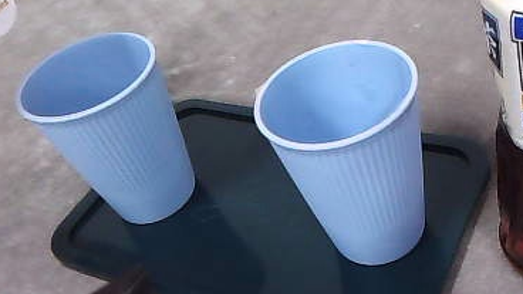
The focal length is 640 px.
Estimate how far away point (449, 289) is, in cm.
34.6
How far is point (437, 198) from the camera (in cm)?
38.8
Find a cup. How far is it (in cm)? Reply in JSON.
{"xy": [76, 78], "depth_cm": 41.2}
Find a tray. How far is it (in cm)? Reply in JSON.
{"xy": [246, 259], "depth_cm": 38.8}
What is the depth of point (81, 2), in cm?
70.8
